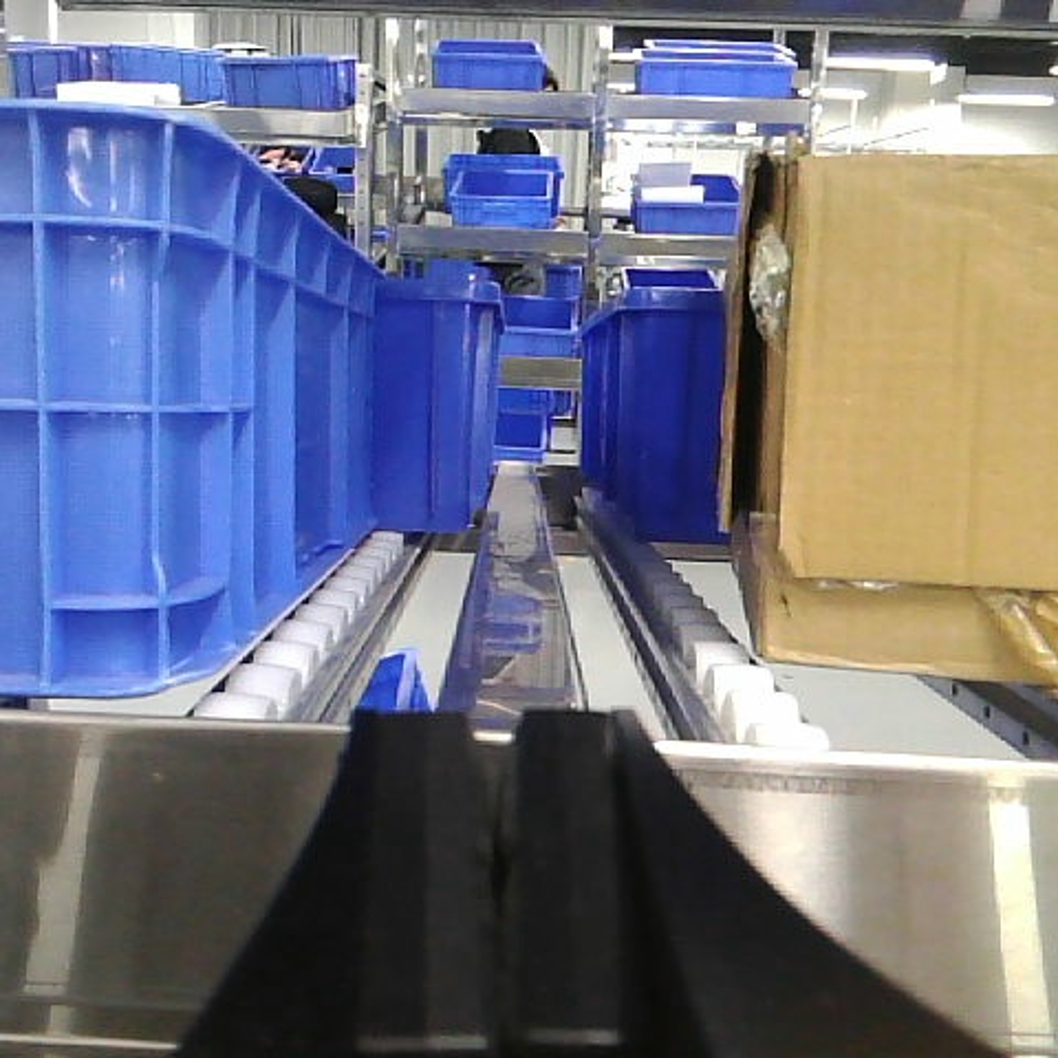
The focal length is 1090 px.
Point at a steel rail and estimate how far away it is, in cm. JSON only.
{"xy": [935, 884], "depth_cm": 24.4}
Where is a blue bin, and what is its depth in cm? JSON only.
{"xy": [78, 375], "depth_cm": 30.2}
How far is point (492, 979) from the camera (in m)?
0.074
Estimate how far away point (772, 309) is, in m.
0.411
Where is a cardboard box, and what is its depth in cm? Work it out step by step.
Location: (979, 422)
Edges: (959, 676), (962, 156)
Size in pixels = √((962 − 959)² + (676 − 156)²) = 520 px
Actual size ≈ 19.3 cm
Distance = focal length × actual size / size in pixels = 1090 × 19.3 / 520 = 40.5 cm
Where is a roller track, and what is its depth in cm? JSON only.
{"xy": [715, 664], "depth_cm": 42.3}
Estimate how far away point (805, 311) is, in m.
0.404
